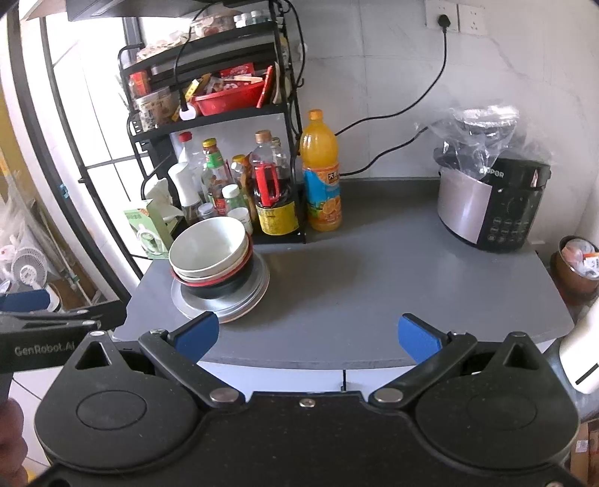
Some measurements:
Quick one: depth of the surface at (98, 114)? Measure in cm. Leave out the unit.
73.4
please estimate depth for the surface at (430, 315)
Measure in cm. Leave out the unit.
47.0
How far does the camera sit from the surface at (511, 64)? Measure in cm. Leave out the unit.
47.4
